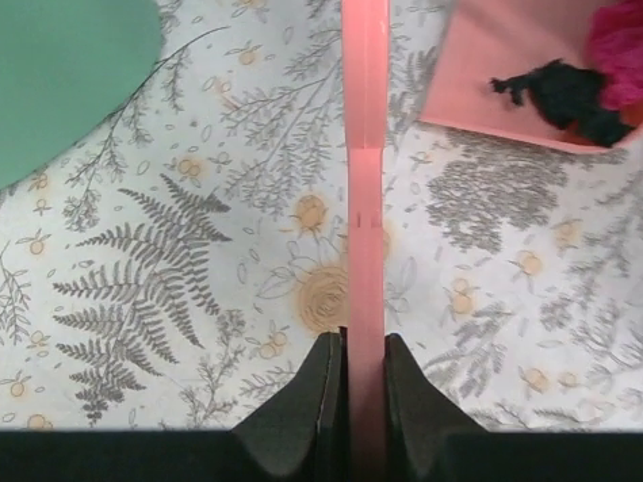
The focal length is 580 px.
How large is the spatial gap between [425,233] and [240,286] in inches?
4.61

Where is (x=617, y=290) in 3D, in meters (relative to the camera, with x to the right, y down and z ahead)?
(0.176, 0.029, 0.329)

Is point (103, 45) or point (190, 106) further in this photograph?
point (190, 106)

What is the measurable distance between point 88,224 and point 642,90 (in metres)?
0.330

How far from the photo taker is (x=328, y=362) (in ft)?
0.381

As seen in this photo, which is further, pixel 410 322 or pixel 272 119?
pixel 272 119

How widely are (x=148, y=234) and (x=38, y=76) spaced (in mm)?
109

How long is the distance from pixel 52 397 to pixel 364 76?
0.323 meters

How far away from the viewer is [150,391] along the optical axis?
1.182ft

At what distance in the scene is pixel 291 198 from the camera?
36.2 centimetres

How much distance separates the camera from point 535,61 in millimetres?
342

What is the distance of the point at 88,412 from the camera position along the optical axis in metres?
0.364

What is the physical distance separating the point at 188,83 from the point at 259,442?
33.8 cm

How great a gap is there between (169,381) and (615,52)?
1.031 ft

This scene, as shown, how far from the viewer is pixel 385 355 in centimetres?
11.8

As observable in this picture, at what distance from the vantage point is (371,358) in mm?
121

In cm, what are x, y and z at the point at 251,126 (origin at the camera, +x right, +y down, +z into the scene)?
(-4.3, -7.1, 37.1)

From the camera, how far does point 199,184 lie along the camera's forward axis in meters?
0.371

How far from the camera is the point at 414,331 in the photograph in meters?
0.343

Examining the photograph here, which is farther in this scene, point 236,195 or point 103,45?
point 236,195

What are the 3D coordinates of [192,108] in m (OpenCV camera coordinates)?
(-0.080, -0.082, 0.378)
